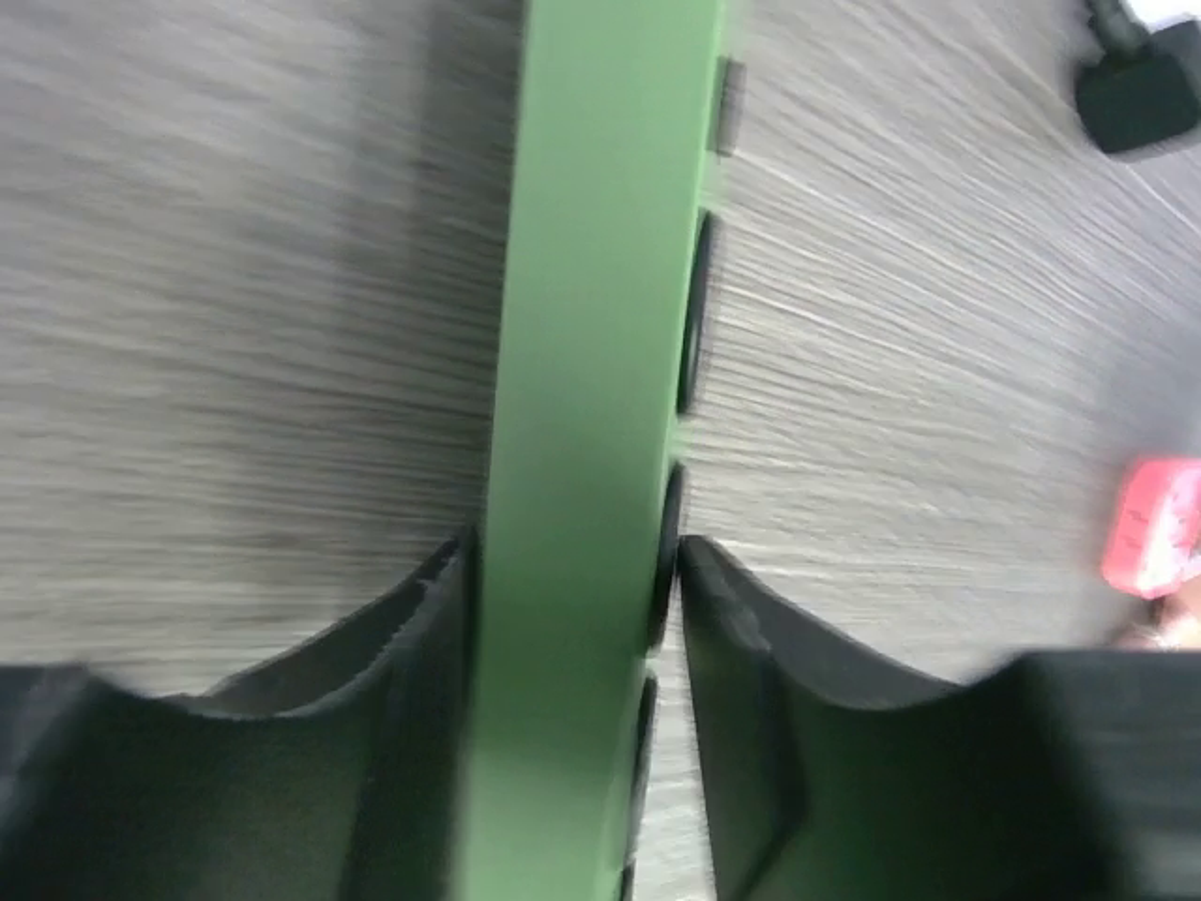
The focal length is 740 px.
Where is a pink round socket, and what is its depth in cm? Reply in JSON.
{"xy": [1156, 520], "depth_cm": 34.0}
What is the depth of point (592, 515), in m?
0.123
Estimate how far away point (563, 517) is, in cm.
12.4
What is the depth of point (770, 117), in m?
0.177
